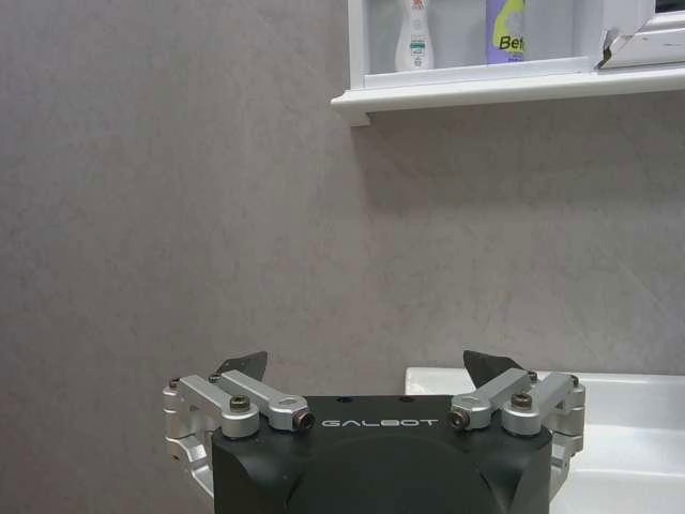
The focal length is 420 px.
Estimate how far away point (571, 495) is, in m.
0.494
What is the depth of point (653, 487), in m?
0.483
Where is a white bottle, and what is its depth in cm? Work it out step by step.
Pixel: (412, 56)
Edges: (399, 35), (429, 35)
Size in pixels = 429 - 399 = 30 px
Actual size: about 3.7 cm
Distance from the camera = focal length * actual size / size in pixels = 420 * 3.7 / 30 = 51.8 cm
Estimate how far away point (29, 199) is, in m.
0.729
